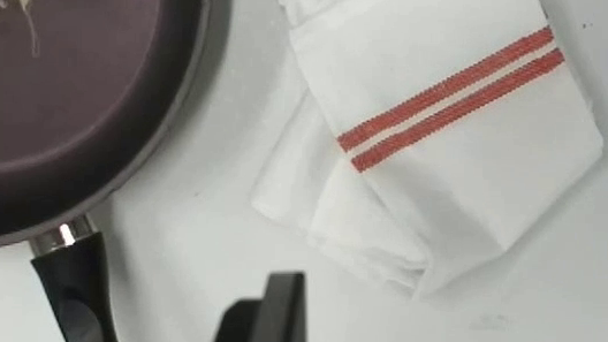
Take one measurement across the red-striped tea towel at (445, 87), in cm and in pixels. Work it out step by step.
Physical size ≈ 18.7 cm
Edges: (261, 173), (554, 37)
Apparent size = √((554 − 261)² + (173 − 37)²) = 323 px
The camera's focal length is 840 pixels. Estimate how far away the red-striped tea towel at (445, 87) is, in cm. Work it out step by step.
Distance from the camera = focal length × physical size / apparent size = 840 × 18.7 / 323 = 48.6 cm
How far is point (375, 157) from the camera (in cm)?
47.8
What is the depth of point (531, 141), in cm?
49.3
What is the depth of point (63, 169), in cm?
50.8
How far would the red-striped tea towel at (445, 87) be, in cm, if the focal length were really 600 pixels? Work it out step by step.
Distance from the camera = focal length × physical size / apparent size = 600 × 18.7 / 323 = 34.7 cm
